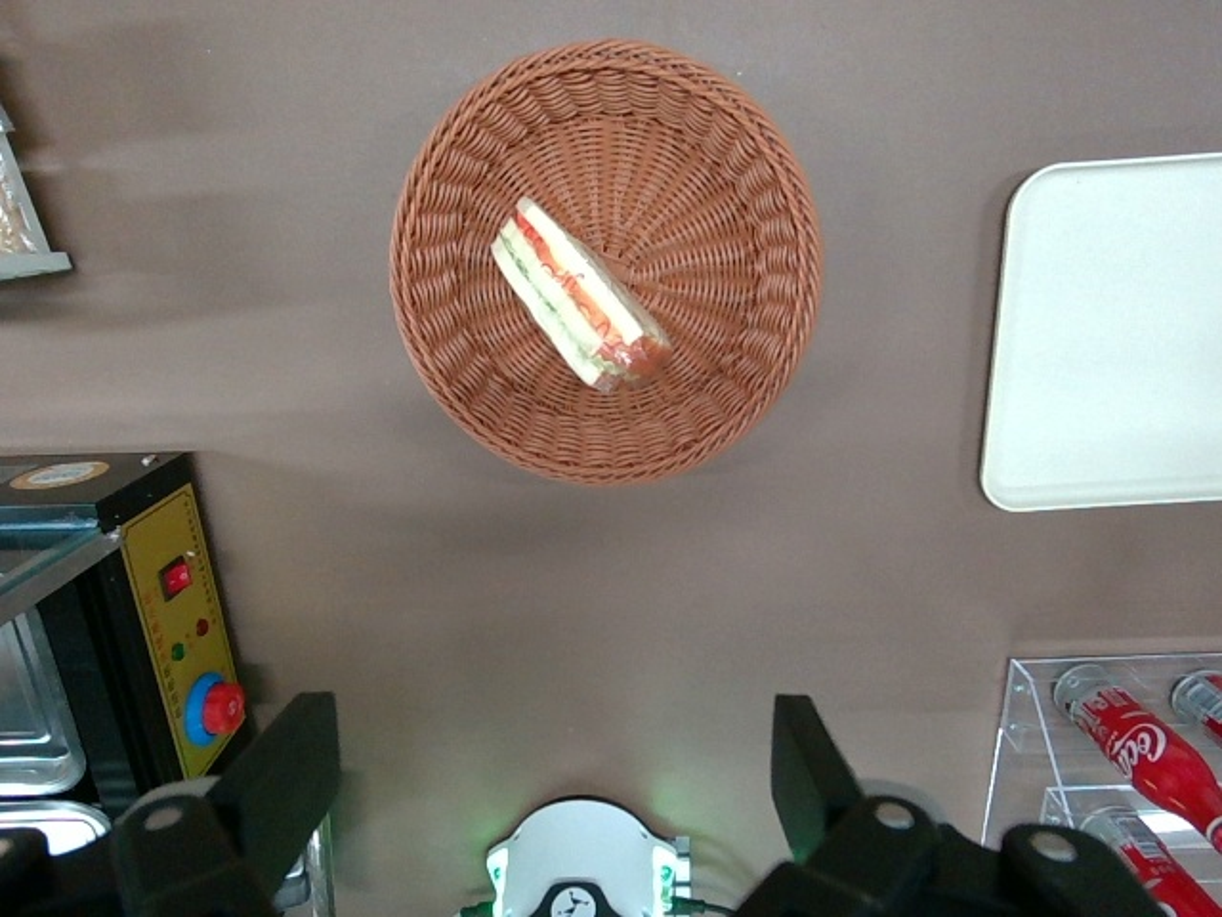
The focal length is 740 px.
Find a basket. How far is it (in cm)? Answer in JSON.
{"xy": [726, 381], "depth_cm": 55.4}
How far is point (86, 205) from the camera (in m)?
0.542
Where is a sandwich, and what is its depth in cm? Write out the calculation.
Position in the image: (571, 297)
Edge pixels: (539, 326), (603, 268)
Size in pixels = √((603 - 539)² + (326 - 268)²) = 86 px
True size ≈ 5.4 cm
Depth = focal length · true size / size in pixels = 740 · 5.4 / 86 = 46.5 cm
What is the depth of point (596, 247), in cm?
52.6
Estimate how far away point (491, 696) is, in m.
0.679
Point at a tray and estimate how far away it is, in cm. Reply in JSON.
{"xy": [1116, 323], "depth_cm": 56.1}
